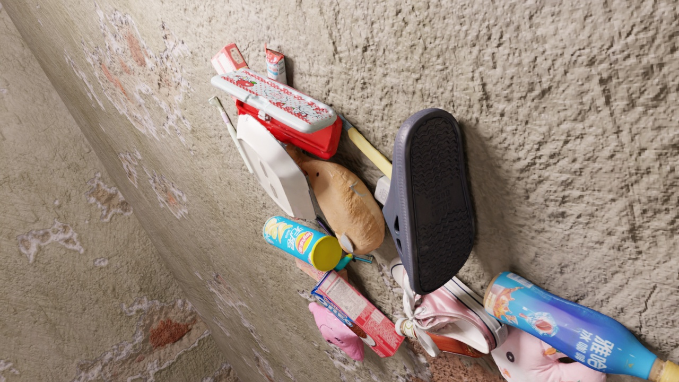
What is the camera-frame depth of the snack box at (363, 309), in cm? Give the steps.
Edges: (320, 279), (397, 349)
True span across the view ≈ 21.4 cm
Apparent span = √((397 − 320)² + (349 − 279)²) = 104 px
Focal length ≈ 490 px
Depth = focal length × true span / apparent span = 490 × 21.4 / 104 = 100.8 cm
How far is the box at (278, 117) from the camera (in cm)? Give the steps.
Edges: (212, 77), (338, 141)
True span across the view ≈ 22.1 cm
Apparent span = √((338 − 212)² + (141 − 77)²) = 141 px
Depth = focal length × true span / apparent span = 490 × 22.1 / 141 = 76.8 cm
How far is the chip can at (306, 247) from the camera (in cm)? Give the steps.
Edges: (264, 222), (340, 260)
True span across the view ≈ 17.7 cm
Apparent span = √((340 − 264)² + (260 − 222)²) = 85 px
Depth = focal length × true span / apparent span = 490 × 17.7 / 85 = 102.0 cm
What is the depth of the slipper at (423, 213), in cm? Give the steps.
Edges: (415, 113), (441, 287)
True span across the view ≈ 23.3 cm
Apparent span = √((441 − 415)² + (287 − 113)²) = 176 px
Depth = focal length × true span / apparent span = 490 × 23.3 / 176 = 64.9 cm
